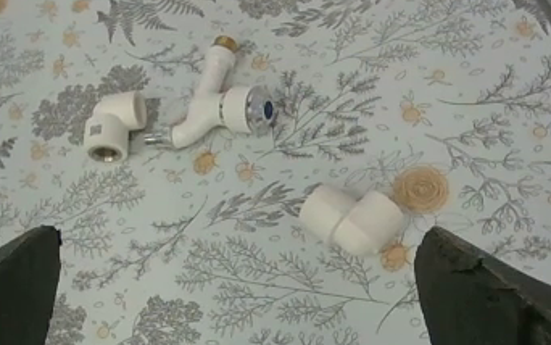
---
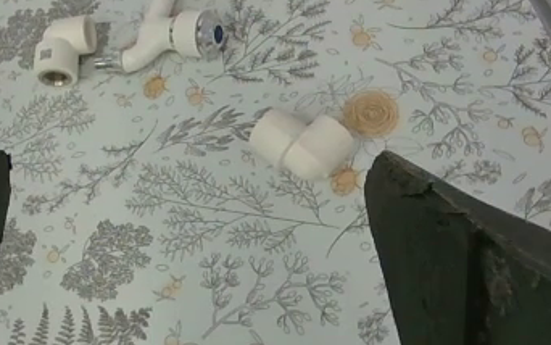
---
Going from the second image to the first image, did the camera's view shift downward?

no

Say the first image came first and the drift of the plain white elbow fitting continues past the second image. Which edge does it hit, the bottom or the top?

the top

